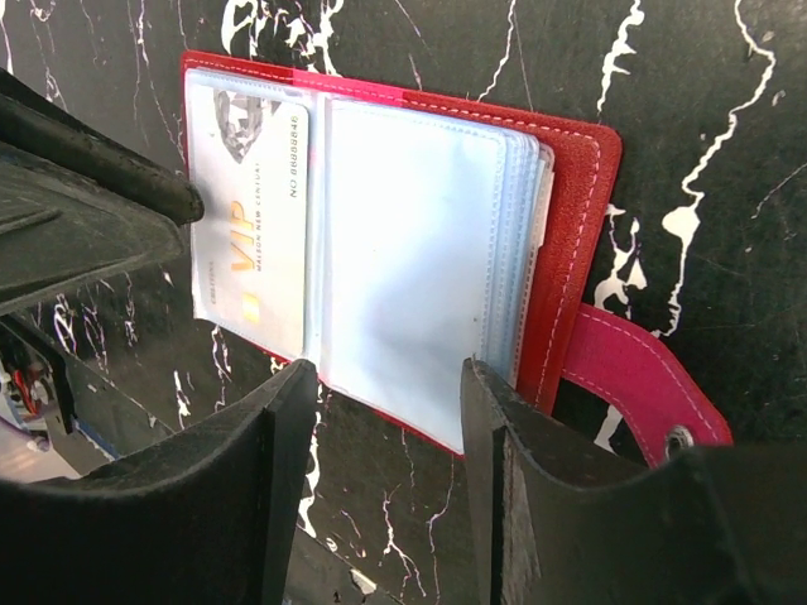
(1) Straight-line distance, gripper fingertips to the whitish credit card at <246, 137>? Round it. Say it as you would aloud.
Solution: nine centimetres
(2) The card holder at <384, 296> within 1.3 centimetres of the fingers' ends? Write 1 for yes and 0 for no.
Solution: 0
